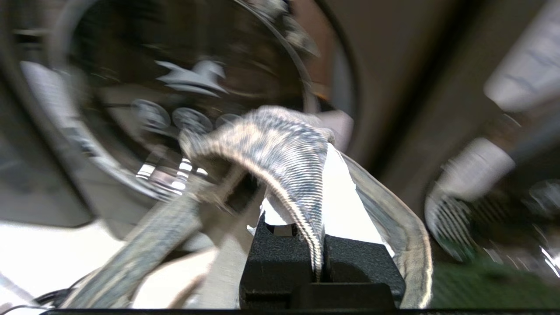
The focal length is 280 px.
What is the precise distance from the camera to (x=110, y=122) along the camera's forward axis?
507 millimetres

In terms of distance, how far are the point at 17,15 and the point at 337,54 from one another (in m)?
0.433

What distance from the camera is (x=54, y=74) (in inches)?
17.38

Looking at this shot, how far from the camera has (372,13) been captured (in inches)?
13.18

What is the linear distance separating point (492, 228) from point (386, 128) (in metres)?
0.310

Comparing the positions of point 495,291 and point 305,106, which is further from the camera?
point 495,291

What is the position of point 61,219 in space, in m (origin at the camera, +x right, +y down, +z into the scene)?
(-0.646, 0.179, 0.823)

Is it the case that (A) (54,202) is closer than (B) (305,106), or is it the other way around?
(B) (305,106)

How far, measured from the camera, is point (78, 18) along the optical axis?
14.88 inches

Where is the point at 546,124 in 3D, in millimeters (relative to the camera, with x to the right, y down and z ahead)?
(358, -47, 380)

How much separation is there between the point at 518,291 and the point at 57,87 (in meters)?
1.030

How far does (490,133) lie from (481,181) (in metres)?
0.100

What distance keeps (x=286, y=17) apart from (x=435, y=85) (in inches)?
9.44

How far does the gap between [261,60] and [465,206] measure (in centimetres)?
44.3

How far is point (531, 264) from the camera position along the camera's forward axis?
0.600 m

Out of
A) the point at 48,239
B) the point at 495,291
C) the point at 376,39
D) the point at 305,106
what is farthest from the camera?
the point at 48,239

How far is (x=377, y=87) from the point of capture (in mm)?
407

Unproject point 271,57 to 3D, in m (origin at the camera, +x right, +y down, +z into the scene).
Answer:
(-0.014, -0.140, 0.392)

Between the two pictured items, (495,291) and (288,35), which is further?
(495,291)

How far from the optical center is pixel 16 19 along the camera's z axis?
1.264 ft

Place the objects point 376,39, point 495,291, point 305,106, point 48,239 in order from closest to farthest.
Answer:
1. point 376,39
2. point 305,106
3. point 495,291
4. point 48,239

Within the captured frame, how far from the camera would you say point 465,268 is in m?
0.657

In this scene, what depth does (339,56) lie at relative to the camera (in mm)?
378
